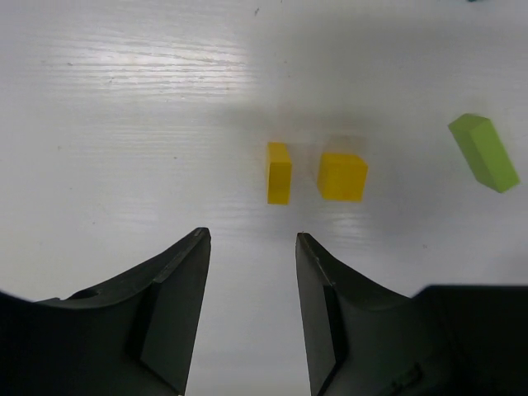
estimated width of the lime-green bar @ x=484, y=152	0.025 m.
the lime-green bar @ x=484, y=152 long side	0.055 m.
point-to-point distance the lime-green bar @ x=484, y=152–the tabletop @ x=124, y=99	0.227 m.
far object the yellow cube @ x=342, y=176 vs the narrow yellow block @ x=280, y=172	The yellow cube.
